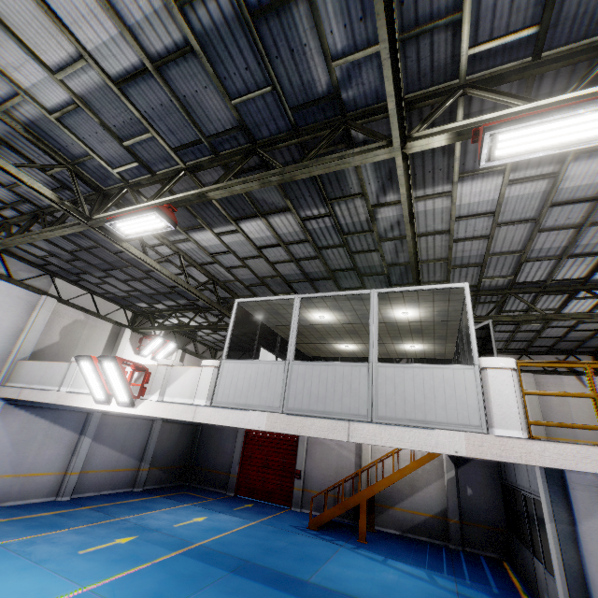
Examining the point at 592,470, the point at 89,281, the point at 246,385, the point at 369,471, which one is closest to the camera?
the point at 592,470

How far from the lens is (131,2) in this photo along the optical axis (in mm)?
4332

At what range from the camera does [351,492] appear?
16031mm

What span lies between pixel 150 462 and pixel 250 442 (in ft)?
19.3

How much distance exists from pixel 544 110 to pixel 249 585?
11.8m

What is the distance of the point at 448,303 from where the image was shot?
7254mm

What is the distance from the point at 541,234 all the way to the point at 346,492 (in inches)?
600

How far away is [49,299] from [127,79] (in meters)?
11.8

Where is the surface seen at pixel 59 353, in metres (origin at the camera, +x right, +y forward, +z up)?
(-10.84, 13.52, -2.47)

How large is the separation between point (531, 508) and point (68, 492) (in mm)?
20530

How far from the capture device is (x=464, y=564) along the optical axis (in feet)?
38.2

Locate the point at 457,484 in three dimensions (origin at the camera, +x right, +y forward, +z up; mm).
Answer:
(7635, 14414, -8941)

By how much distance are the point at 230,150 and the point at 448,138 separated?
4290 millimetres

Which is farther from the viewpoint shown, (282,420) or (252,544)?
(252,544)

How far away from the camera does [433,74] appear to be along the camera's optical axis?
471 centimetres

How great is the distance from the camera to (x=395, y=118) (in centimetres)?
423

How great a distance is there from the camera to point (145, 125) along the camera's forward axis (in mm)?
6066

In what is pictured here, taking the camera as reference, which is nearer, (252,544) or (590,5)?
(590,5)

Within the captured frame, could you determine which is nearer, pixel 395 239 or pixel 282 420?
pixel 282 420

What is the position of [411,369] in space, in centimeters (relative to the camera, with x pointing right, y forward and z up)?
(231, 613, -145)

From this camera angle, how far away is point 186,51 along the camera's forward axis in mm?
4766

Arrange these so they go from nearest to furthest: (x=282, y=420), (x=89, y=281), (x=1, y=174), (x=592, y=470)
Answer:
(x=592, y=470) → (x=282, y=420) → (x=1, y=174) → (x=89, y=281)

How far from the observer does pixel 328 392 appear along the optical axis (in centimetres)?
658
